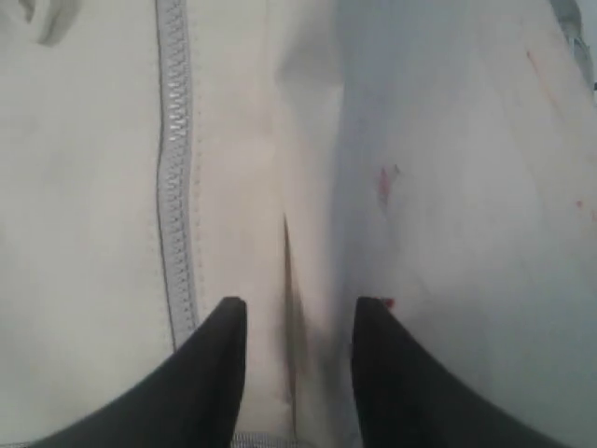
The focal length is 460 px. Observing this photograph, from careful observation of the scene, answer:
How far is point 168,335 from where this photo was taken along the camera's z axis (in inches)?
6.73

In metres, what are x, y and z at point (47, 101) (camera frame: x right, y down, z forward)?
(-0.095, -0.039, 0.176)

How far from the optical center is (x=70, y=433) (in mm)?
63

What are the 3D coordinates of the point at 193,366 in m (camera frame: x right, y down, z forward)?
(-0.018, 0.029, 0.083)

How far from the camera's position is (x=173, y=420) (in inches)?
2.61

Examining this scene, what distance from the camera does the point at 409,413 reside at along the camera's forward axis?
0.085 m

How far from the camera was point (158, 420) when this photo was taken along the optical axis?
0.065m

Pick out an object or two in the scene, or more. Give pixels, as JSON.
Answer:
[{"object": "closed grey zipper", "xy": [174, 187]}]

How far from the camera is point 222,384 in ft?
0.334

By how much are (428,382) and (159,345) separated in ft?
0.393

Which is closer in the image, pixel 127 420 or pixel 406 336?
pixel 127 420

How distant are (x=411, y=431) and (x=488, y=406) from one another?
16 mm

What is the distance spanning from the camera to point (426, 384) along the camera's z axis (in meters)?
0.079

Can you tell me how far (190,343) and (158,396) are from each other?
19 mm

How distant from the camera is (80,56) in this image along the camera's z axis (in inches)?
7.03

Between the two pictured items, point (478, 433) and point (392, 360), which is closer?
point (478, 433)
